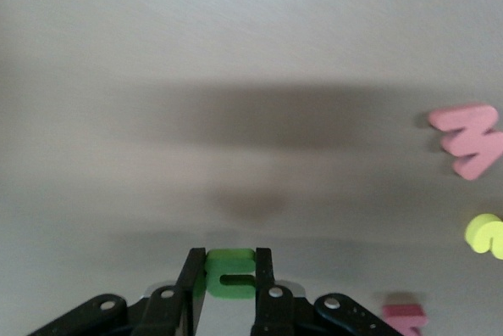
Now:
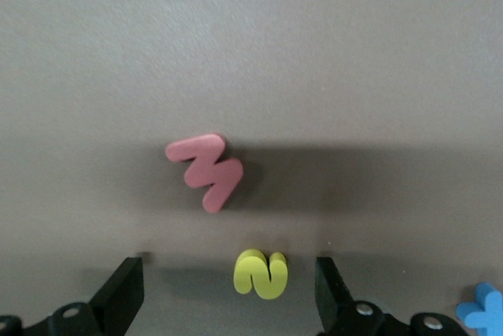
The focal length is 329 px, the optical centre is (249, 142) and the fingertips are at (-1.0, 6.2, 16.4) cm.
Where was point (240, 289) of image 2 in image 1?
[477, 249]
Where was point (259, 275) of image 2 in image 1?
[500, 238]
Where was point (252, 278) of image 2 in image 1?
[492, 240]
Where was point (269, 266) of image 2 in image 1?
out of view
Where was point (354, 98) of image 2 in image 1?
out of view
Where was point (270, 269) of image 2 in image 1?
out of view
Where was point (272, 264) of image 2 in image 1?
out of view
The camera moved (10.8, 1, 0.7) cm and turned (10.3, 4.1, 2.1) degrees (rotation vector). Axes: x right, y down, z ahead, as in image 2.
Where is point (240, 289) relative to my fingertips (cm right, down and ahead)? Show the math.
Match in image 1: (477, 249)
Lens distortion: small
Corrected for the turn = (477, 249) rotated by (-10.3, -4.1, -2.1) degrees = (464, 304)
Disparity in x = 464 - 240 = 224 px
Pixels from centre = 464 - 249 = 215 px
Depth = (focal length × move right - pixels from centre × move ahead) / disparity = (329 × 10.8 - 215 × 0.7) / 224 = (3553.2 - 150.5) / 224 = 3402.7 / 224 = 15.2 cm
Right of the camera = (x - centre x) × depth / focal length = (240 - 249) × 15.2 / 329 = -0.4 cm
Down from the camera = (y - centre y) × depth / focal length = (289 - 142) × 15.2 / 329 = 6.8 cm
From the fingertips = (right, down, depth) - fingertips = (-0.4, 6.8, 15.2) - (-1.0, 6.2, 16.4) = (0.6, 0.6, -1.2) cm
Is that point where the fingertips would close? yes
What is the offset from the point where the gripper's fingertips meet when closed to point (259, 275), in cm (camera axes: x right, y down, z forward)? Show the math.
Match in image 1: (500, 238)
Lens distortion: small
Corrected for the turn = (500, 238) rotated by (-10.3, -4.1, -2.1) degrees = (484, 290)
Disparity in x = 484 - 259 = 225 px
Pixels from centre = 484 - 249 = 235 px
Depth = (focal length × move right - pixels from centre × move ahead) / disparity = (329 × 10.8 - 235 × 0.7) / 225 = (3553.2 - 164.5) / 225 = 3388.7 / 225 = 15.1 cm
Right of the camera = (x - centre x) × depth / focal length = (259 - 249) × 15.1 / 329 = 0.5 cm
Down from the camera = (y - centre y) × depth / focal length = (275 - 142) × 15.1 / 329 = 6.1 cm
From the fingertips = (right, down, depth) - fingertips = (0.5, 6.1, 15.1) - (-1.0, 6.2, 16.4) = (1.5, -0.1, -1.3) cm
Is that point where the fingertips would close? yes
